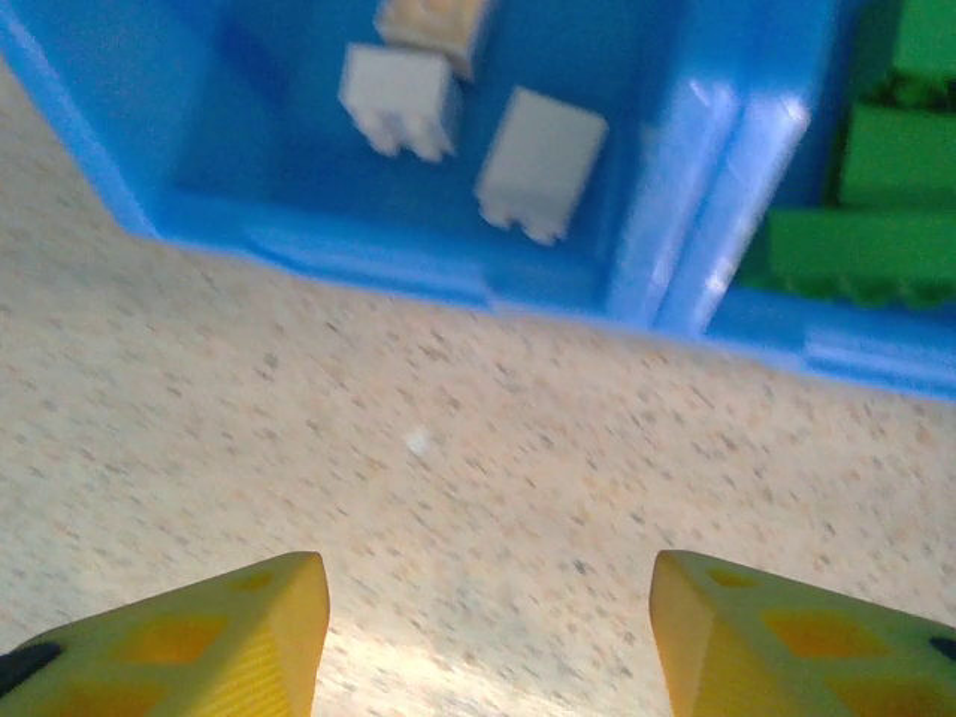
### A list of the two items meant to run from left to right was accidentally written right to left. Which item heads that mistaken list, the white block at pixel (x=542, y=156) or the green brick at pixel (x=901, y=153)?
The green brick

### To swap the white block at pixel (x=542, y=156) and the green brick at pixel (x=901, y=153), which way should someone at the camera slide the white block at pixel (x=542, y=156), right or left?
Right

